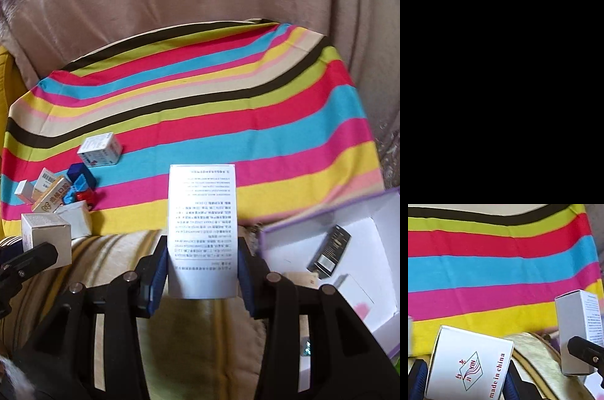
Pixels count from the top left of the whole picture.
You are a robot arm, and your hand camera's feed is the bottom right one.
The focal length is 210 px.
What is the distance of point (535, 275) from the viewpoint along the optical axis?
38.1cm

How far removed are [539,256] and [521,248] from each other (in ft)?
0.144

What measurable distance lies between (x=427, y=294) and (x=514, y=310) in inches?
4.94

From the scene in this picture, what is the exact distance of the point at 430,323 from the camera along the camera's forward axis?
0.731 ft

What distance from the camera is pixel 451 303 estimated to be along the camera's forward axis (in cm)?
25.4

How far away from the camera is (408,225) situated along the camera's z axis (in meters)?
0.304

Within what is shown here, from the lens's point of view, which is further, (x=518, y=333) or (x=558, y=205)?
(x=558, y=205)

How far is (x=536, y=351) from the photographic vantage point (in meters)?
0.213

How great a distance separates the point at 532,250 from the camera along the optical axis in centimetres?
43.1

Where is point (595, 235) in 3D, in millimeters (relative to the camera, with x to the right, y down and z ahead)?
(501, -353, 1002)

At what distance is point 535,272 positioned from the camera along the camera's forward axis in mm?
388

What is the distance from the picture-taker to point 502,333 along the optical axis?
26.5 centimetres

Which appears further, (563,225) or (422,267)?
(563,225)

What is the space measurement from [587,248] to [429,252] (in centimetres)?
32.7

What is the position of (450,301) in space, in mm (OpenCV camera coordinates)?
(-71, -1, 255)

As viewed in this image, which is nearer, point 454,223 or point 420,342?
point 420,342

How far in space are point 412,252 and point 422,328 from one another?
12.8 cm
